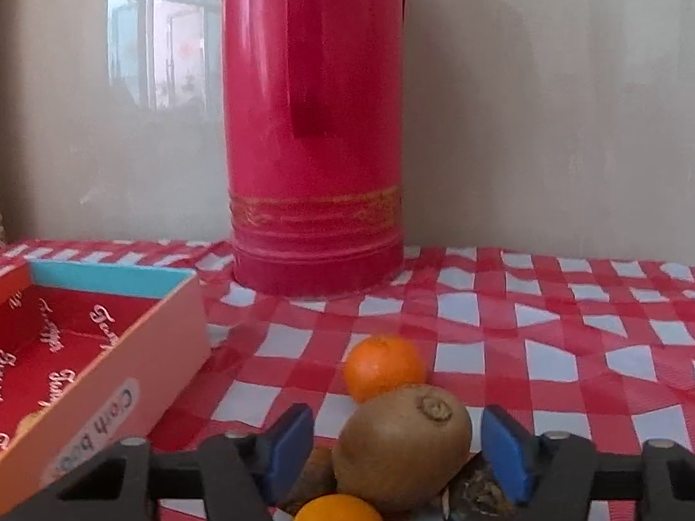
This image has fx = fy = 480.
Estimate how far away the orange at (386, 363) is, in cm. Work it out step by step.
Actual size ≈ 4.0 cm
Edge pixels: (342, 377), (419, 353)
Size in pixels = sqrt((419 - 342)^2 + (377 - 353)^2) = 81 px
Distance from the camera = focal length * actual size / size in pixels = 480 * 4.0 / 81 = 23.7 cm
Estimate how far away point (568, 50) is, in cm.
38.4
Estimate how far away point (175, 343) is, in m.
0.233
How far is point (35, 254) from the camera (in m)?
0.444
